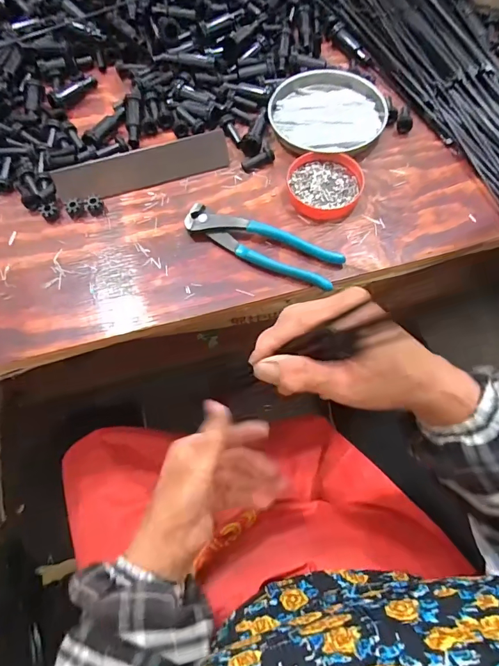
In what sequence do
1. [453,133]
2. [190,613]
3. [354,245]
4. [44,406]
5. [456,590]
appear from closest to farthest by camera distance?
1. [456,590]
2. [190,613]
3. [354,245]
4. [453,133]
5. [44,406]

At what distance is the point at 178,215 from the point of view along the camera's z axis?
0.437 meters

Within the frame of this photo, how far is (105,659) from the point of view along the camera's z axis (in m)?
0.269

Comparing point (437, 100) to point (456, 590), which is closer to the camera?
point (456, 590)

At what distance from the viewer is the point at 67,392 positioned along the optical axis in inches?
44.22

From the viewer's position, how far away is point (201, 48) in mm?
521

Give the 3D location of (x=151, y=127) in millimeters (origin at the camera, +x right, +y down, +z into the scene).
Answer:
(-115, -242, 471)

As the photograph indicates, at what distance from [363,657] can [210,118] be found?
1.673 ft

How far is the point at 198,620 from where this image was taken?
288 mm

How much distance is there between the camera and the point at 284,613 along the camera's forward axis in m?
0.287

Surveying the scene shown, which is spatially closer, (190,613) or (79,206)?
(190,613)

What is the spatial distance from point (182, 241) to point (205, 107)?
17.7 centimetres

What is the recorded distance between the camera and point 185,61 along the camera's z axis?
49.5 cm

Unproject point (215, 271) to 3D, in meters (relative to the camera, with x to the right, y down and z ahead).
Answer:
(-0.035, -0.063, 0.407)

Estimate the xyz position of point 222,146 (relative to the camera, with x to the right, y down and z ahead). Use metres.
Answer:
(-0.031, -0.212, 0.457)

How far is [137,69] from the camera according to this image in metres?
0.517

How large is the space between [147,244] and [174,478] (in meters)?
0.237

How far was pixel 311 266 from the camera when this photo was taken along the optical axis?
400 mm

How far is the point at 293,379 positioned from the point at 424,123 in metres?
0.400

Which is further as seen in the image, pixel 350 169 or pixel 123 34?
pixel 123 34

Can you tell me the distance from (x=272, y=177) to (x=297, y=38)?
0.741 feet

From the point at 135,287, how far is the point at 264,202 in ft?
0.547

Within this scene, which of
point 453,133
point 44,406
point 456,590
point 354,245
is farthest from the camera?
point 44,406
